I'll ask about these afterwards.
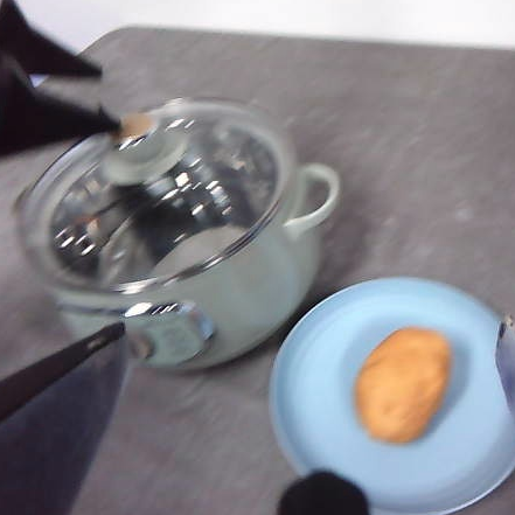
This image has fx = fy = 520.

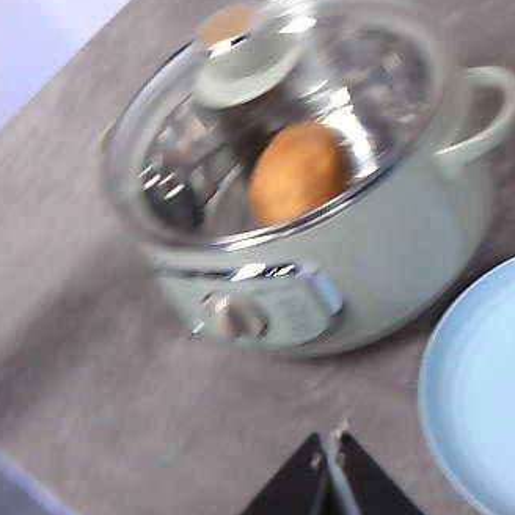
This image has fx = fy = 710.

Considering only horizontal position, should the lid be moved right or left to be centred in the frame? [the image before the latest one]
right
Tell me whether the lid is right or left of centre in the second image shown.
right
